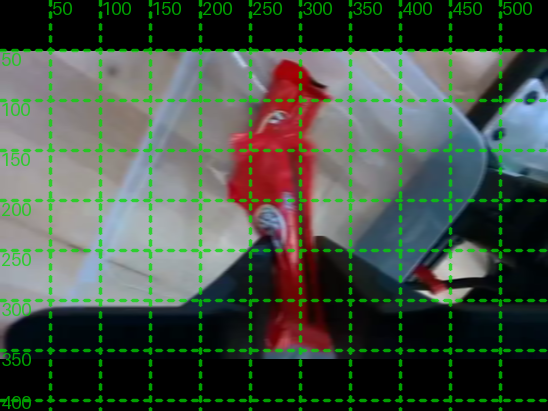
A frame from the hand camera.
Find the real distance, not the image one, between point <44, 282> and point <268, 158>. It comes to 18.3cm.
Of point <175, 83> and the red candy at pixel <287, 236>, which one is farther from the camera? That's point <175, 83>.
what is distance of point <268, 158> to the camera Its depth is about 10.1cm.
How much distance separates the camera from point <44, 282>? Close to 18.1cm.
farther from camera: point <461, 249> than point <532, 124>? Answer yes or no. yes
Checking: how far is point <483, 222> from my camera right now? I'd estimate 18.3cm.
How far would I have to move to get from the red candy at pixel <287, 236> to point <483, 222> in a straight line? Close to 16.3cm.
